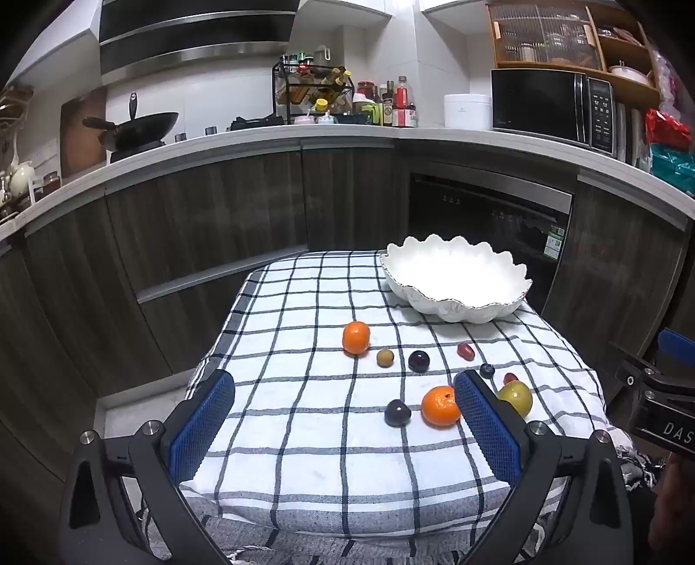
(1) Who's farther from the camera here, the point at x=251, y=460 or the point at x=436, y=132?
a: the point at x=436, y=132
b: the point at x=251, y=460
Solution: a
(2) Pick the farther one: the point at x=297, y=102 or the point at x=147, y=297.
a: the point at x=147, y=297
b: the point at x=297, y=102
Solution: b
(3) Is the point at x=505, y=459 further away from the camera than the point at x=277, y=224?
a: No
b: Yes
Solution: a
